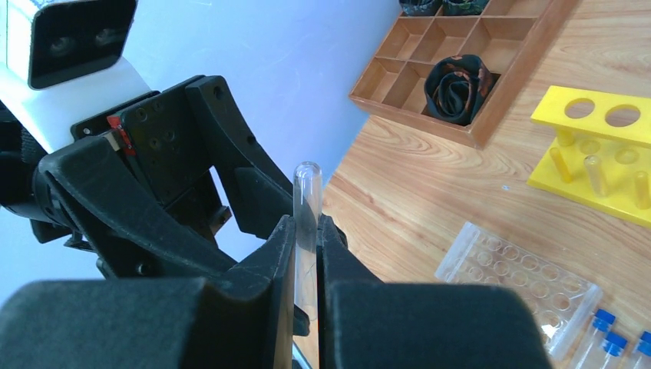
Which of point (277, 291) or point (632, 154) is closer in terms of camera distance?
point (277, 291)

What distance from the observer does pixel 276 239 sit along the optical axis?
112 mm

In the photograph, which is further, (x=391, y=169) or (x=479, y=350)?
(x=391, y=169)

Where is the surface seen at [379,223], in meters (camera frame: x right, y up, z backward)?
(0.088, -0.063, -0.507)

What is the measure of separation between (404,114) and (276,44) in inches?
9.19

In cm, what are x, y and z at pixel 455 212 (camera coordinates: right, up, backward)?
(17.5, -4.0, -43.4)

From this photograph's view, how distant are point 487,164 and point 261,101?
36.0cm

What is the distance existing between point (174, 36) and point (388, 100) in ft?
1.098

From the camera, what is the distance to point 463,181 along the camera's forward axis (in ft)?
1.457

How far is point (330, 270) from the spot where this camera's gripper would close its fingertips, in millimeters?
64

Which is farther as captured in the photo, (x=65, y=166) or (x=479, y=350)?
(x=65, y=166)

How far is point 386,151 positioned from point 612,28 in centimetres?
32.0

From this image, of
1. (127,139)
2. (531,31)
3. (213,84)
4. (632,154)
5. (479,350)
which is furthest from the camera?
(531,31)

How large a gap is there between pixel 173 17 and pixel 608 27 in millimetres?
554

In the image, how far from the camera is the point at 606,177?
32.9cm

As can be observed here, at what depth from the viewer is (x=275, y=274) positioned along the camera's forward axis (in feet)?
0.274

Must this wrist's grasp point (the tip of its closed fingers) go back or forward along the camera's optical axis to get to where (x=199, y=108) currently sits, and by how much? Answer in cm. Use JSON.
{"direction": "forward", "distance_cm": 2.4}

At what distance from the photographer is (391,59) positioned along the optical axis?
568mm

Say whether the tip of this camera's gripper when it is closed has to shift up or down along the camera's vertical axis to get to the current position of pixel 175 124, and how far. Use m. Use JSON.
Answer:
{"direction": "up", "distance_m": 0.049}

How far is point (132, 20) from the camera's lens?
14.3 centimetres

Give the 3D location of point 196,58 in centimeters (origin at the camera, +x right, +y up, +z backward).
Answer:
(-18.4, 18.2, -48.0)

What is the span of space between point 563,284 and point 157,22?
1.873 ft

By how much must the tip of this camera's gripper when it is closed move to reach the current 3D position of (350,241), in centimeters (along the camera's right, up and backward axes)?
(5.1, -7.4, -38.2)

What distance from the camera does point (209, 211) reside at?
20.3 centimetres

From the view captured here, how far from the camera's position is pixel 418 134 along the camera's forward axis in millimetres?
528

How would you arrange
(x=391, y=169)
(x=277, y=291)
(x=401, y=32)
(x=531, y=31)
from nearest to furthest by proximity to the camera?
(x=277, y=291)
(x=531, y=31)
(x=391, y=169)
(x=401, y=32)

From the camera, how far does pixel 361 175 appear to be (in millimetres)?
574
